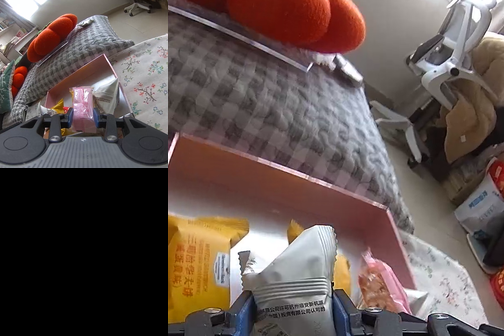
The camera's distance to the grey checked cushion at pixel (196, 76) comes out to 28.8cm.
The pink packet at pixel (381, 280) is at a depth of 21.6cm.
Relative to the camera, the silver-grey snack packet at pixel (295, 293) sits at a depth of 11.8cm.
Checking the pink box at pixel (278, 182) against the yellow packet at pixel (196, 264), the one with less depth is the yellow packet.
The distance from the camera to the spot at pixel (484, 249) is 159.9cm.
From where the picture was taken, the spot at pixel (414, 174) is about 176.0cm away.
Looking through the camera, the spot at pixel (389, 24) is about 206.6cm away.
Between the spot at pixel (498, 115) and the spot at pixel (251, 166), the one that comes first in depth is the spot at pixel (251, 166).
